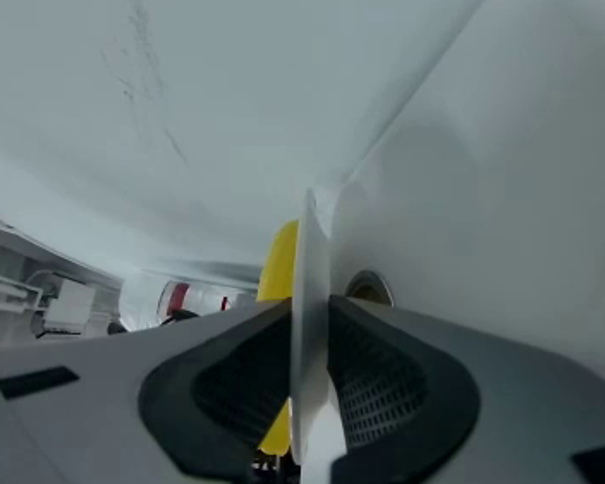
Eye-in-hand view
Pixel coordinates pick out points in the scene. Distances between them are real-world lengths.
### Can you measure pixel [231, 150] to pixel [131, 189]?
roughly 18.3 cm

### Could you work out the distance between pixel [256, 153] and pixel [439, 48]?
roughly 14.3 cm

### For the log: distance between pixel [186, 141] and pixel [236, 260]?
roughly 41.9 cm

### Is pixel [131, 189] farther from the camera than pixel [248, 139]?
yes

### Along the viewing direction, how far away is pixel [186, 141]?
roughly 18.2 cm

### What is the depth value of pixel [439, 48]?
roughly 8.8 cm

